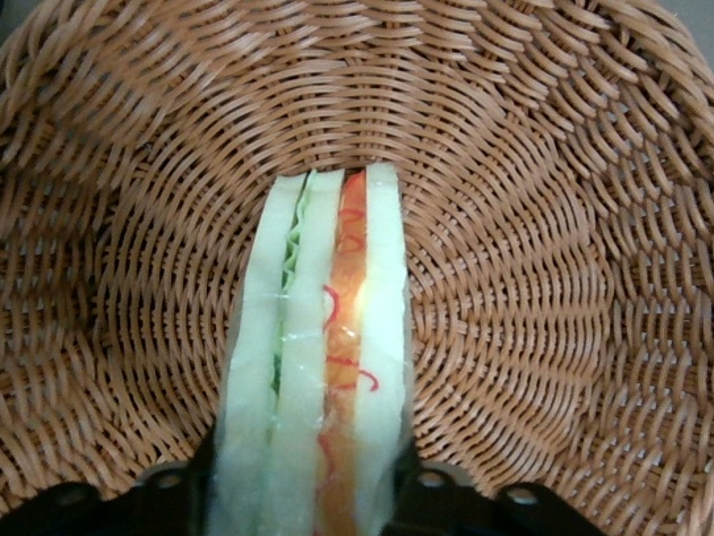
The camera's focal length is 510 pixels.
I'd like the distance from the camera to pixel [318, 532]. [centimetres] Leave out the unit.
11.5
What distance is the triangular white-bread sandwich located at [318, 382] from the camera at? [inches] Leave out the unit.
5.3
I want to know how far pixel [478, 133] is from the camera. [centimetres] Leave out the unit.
20.7
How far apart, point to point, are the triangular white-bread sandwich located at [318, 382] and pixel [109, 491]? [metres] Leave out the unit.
0.123
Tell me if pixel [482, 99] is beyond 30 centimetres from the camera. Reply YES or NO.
NO
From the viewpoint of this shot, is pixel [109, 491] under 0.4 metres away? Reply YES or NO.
YES
